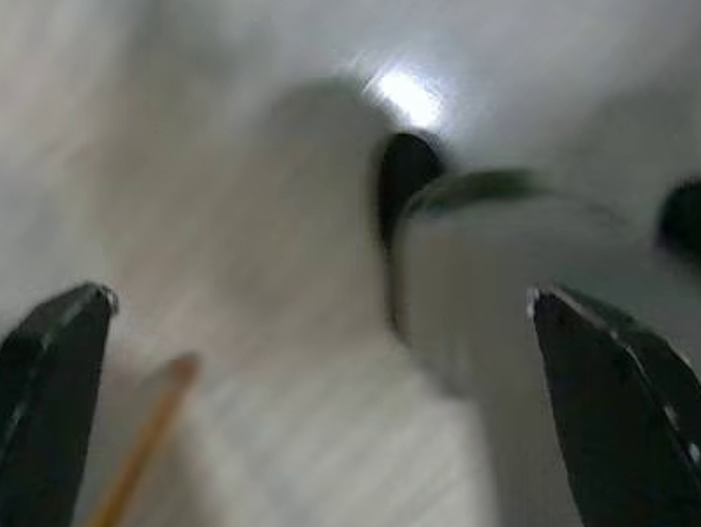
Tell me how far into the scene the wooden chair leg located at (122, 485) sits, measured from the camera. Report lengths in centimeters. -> 50.8cm.
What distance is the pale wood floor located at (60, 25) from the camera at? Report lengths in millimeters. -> 586mm.
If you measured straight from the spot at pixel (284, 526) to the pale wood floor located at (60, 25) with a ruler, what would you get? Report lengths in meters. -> 0.517m.
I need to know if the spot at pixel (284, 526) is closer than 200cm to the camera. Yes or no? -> Yes.
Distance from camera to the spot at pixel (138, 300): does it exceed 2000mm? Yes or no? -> No.
